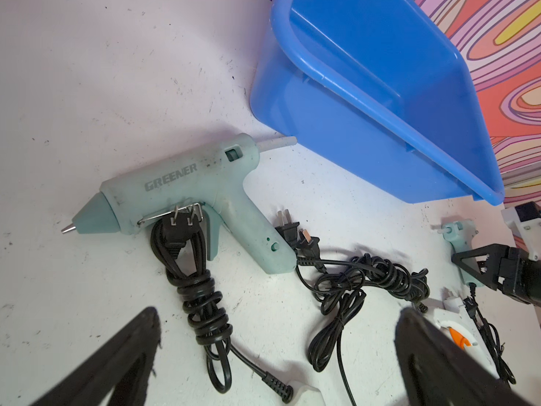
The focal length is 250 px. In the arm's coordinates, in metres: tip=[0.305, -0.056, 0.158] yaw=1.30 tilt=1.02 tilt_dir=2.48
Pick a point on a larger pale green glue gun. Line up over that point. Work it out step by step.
Larger pale green glue gun: at (190, 191)
Where the gripper would land: (191, 314)
Offset right in the image ≈ -0.018 m
Offset up in the image ≈ 0.088 m
Image right, in the arm's axes = (cos(yaw), sin(yaw)) = (cos(1.30), sin(1.30)) = (0.267, 0.964)
Image up, in the arm's axes = (-sin(yaw), cos(yaw)) = (-0.964, 0.267)
Move = offset right · image right + offset up · image up = -0.018 · (0.267, 0.964) + 0.088 · (-0.964, 0.267) = (-0.090, 0.006) m
Goal = tip + move = (0.305, -0.056) + (-0.090, 0.006) = (0.215, -0.050) m
Distance to move = √((-0.090)² + 0.006²) = 0.090 m
Already lined up (within 0.02 m)? 0.090 ≥ 0.02, so no
